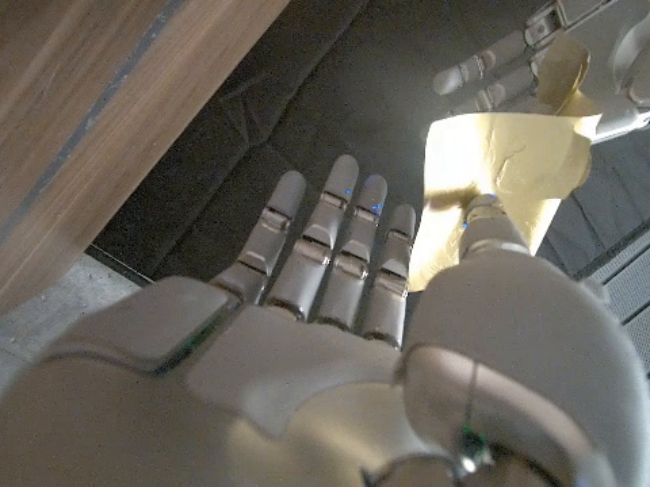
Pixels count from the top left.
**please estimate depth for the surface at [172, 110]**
about 46.2 cm

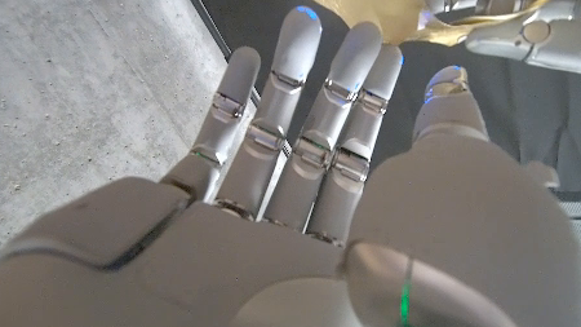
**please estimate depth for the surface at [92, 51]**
about 57.0 cm

